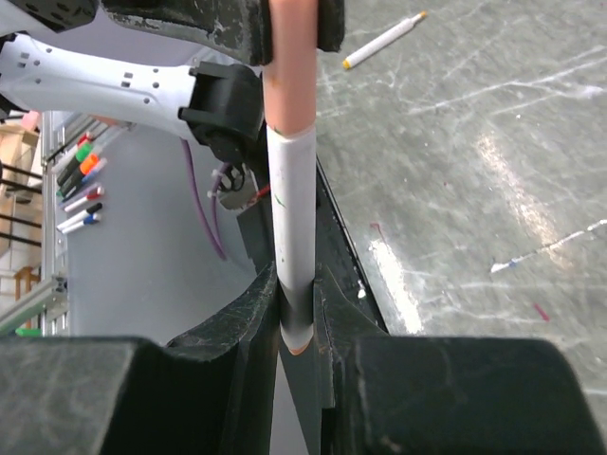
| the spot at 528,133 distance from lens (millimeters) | 353 |
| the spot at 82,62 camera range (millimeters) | 368 |
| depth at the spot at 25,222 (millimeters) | 1746 |
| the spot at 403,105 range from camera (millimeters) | 427 |
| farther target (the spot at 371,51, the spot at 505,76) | spot at 371,51 |
